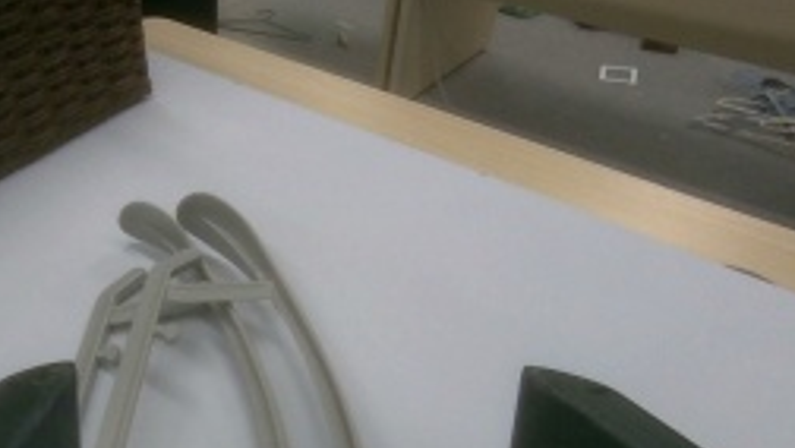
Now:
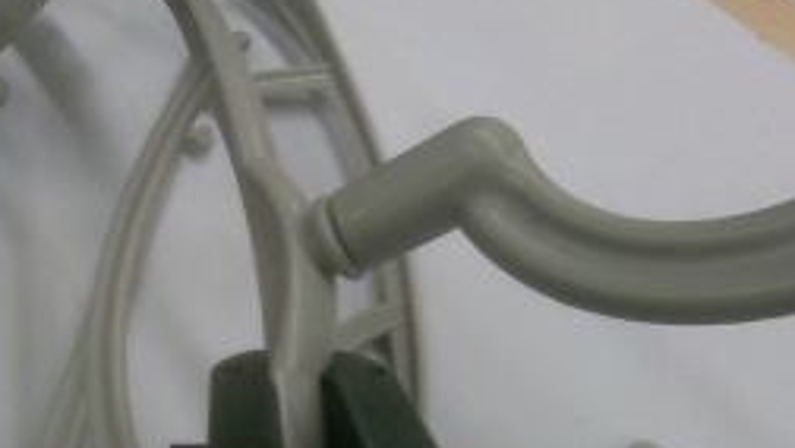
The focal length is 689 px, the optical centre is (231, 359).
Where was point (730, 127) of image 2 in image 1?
[478, 248]
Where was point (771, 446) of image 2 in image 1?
out of view
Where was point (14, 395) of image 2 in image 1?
out of view
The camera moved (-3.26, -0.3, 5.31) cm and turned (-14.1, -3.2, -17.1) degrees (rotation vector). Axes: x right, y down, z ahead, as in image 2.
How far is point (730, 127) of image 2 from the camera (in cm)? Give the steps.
Same point in image 1: (478, 248)
Lens distortion: small
With the camera's turn undone = (478, 248) rotated by (14.1, 3.2, 17.1) degrees = (589, 154)
Disparity in x = 589 − 730 = -141 px
Pixels from centre = 589 − 231 = 358 px
Depth = (focal length × move right − pixels from centre × move ahead) ÷ disparity = (689 × (-3.26) − 358 × 5.31) ÷ (-141) = (-2246.14 − 1900.98) ÷ (-141) = -4147.12 ÷ (-141) = 29.4 cm
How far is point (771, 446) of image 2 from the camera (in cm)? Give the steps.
Same point in image 1: out of view, so can't triangulate
Depth ≈ 21.4 cm
